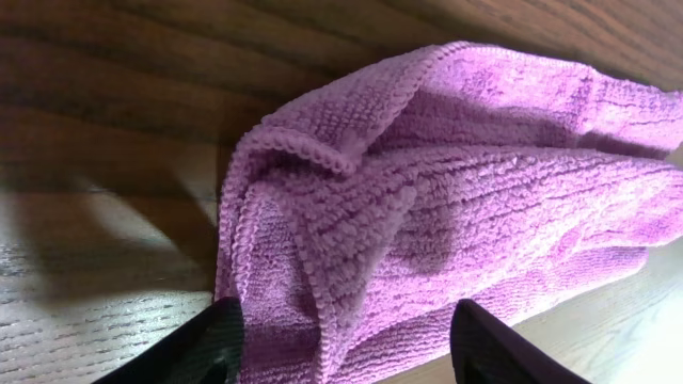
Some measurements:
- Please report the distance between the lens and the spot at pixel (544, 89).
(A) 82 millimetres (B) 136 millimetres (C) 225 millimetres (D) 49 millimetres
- B
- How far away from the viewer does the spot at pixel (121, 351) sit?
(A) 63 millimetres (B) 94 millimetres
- B
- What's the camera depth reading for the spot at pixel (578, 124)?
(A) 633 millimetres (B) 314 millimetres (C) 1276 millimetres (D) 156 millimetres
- D
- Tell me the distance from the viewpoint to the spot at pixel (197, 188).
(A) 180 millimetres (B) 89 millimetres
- B
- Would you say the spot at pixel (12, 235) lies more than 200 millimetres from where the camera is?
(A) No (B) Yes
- A
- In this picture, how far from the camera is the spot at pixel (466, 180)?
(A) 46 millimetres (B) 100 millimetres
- B
